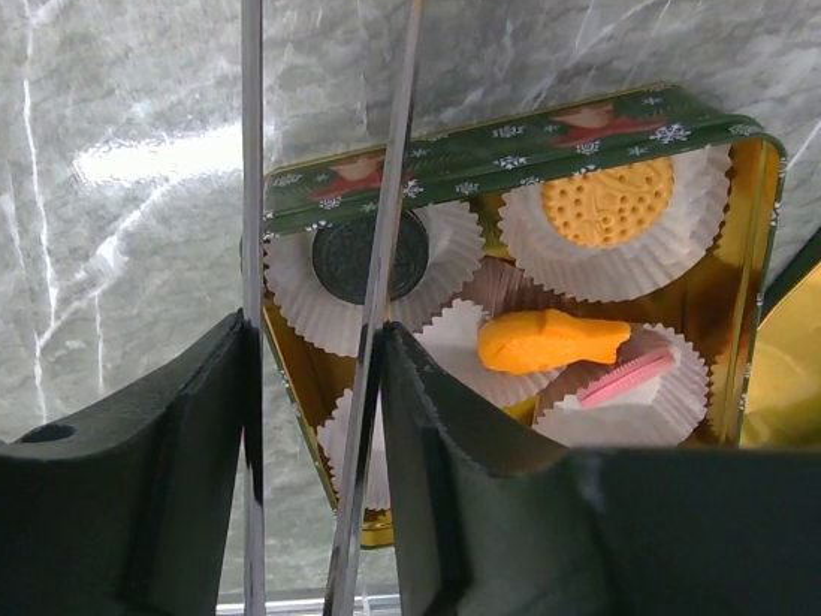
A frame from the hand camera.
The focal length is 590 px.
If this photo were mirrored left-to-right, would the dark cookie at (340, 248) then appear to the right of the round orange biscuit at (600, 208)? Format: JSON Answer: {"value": "yes"}
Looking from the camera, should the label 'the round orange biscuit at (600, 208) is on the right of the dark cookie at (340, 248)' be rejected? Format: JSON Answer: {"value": "no"}
